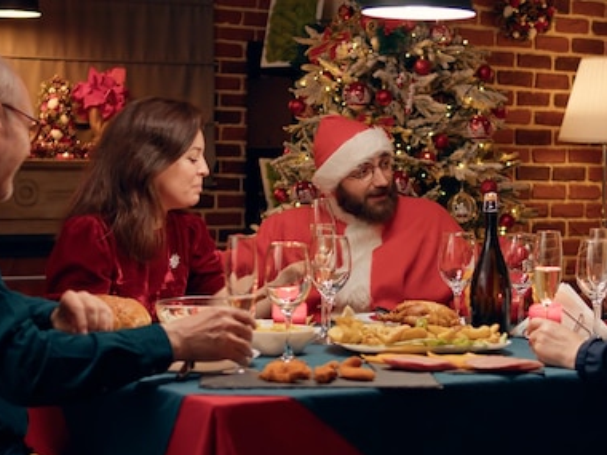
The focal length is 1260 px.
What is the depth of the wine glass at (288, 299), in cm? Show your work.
Edge pixels: (287, 241), (287, 360)
Actual size ~ 24.1 cm
Size in pixels = 360 - 241 = 119 px
Distance from the camera = focal length * actual size / size in pixels = 1260 * 24.1 / 119 = 255.2 cm
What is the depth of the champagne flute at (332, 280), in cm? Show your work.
Edge pixels: (326, 233), (326, 342)
Actual size ~ 23.8 cm
Size in pixels = 342 - 233 = 109 px
Distance from the camera = focal length * actual size / size in pixels = 1260 * 23.8 / 109 = 275.1 cm
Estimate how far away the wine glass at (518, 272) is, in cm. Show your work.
Edge pixels: (519, 233), (519, 321)
Actual size ~ 21.1 cm
Size in pixels = 321 - 233 = 88 px
Distance from the camera = focal length * actual size / size in pixels = 1260 * 21.1 / 88 = 302.1 cm
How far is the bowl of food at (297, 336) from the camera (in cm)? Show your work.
Edge pixels: (253, 332), (314, 340)
Actual size ~ 12.6 cm
Size in pixels = sqrt((314 - 253)**2 + (340 - 332)**2) = 62 px
Distance from the camera = focal length * actual size / size in pixels = 1260 * 12.6 / 62 = 256.1 cm
